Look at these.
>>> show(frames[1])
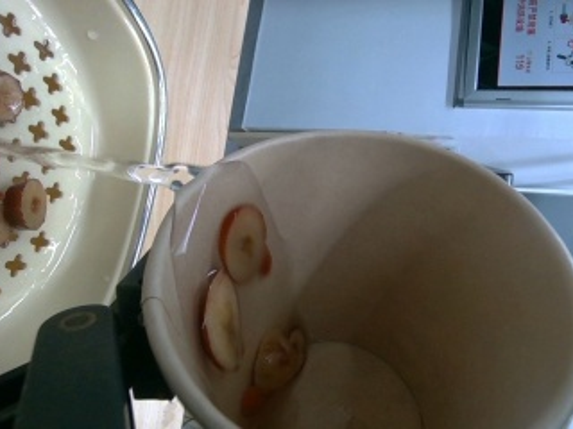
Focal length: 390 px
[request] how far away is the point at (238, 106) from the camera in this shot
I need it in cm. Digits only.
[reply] 167.6
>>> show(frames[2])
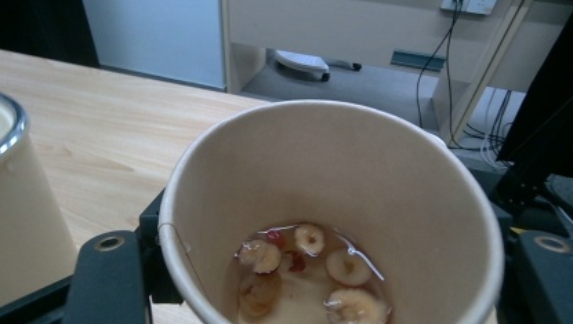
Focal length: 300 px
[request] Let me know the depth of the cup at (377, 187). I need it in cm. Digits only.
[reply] 10.9
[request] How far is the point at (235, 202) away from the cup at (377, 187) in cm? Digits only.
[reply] 5.1
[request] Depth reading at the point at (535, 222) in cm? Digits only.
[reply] 111.7
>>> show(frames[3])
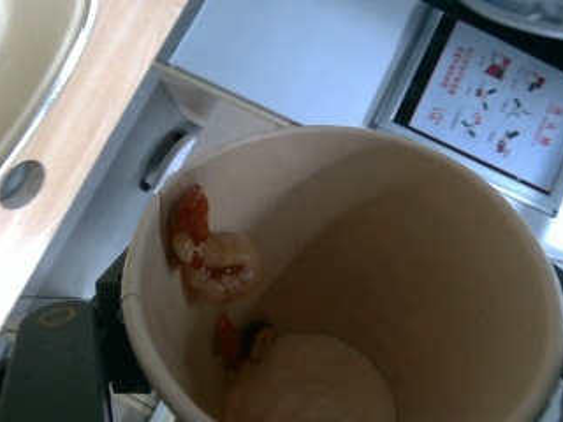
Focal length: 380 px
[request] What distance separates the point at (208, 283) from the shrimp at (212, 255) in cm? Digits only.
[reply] 0.8
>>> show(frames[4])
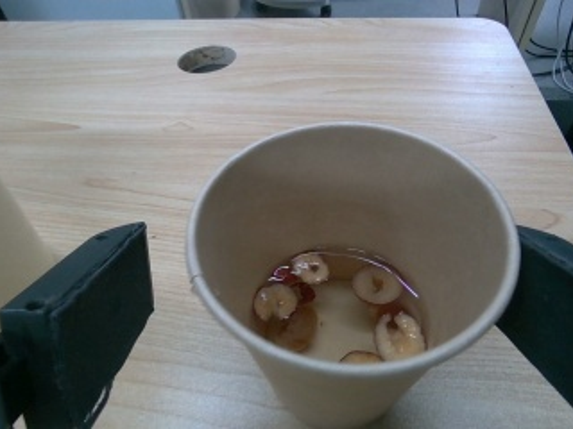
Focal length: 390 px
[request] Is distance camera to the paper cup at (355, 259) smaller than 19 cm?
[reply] yes
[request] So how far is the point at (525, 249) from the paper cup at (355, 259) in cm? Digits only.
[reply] 6.7
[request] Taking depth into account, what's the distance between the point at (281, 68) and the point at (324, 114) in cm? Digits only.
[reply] 7.5
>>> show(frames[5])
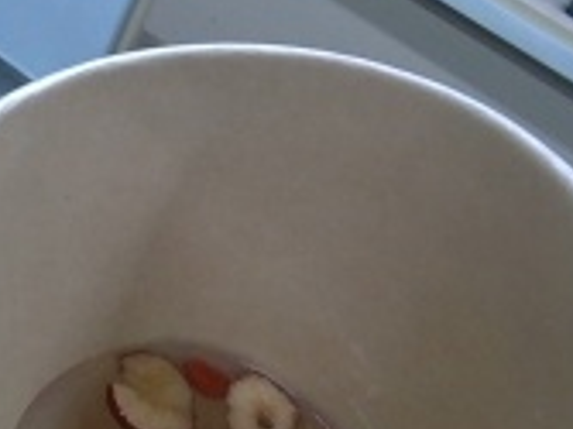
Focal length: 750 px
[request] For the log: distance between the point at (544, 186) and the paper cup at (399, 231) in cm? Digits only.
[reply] 2.3
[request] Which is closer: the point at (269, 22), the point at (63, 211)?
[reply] point at (63, 211)
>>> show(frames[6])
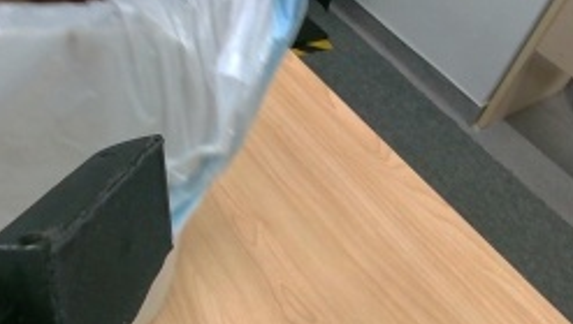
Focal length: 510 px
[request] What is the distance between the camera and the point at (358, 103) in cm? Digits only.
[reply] 154.4
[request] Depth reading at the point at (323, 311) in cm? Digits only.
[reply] 37.0
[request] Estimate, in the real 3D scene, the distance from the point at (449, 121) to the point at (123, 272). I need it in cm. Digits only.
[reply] 161.2
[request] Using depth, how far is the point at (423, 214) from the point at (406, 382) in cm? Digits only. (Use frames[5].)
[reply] 2.8
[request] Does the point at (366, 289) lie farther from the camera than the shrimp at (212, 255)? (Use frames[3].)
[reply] yes
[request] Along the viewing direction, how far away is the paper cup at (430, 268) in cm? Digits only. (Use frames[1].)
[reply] 10.4
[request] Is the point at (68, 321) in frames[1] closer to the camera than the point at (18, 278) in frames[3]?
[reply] yes
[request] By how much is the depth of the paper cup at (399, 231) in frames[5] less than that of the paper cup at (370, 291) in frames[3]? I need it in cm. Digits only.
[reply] 2.1
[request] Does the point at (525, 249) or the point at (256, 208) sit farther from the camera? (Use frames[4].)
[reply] point at (256, 208)
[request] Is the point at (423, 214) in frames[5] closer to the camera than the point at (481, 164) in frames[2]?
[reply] yes
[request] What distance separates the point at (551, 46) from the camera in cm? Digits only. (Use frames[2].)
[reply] 110.2
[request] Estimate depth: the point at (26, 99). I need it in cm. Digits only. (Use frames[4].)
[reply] 30.6
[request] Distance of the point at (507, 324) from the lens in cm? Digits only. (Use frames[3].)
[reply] 7.6
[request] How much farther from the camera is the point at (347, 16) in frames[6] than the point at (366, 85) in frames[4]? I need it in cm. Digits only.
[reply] 159.5
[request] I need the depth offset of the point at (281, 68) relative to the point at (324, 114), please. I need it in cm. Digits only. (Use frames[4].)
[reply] 4.9
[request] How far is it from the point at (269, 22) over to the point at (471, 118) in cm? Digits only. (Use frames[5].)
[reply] 137.2
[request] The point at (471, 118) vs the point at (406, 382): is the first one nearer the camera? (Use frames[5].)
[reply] yes
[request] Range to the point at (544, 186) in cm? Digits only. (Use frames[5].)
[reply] 9.1
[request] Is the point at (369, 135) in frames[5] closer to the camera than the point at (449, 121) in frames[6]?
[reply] yes
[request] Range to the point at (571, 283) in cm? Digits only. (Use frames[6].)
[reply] 123.3
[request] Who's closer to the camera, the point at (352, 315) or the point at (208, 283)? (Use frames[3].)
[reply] point at (208, 283)
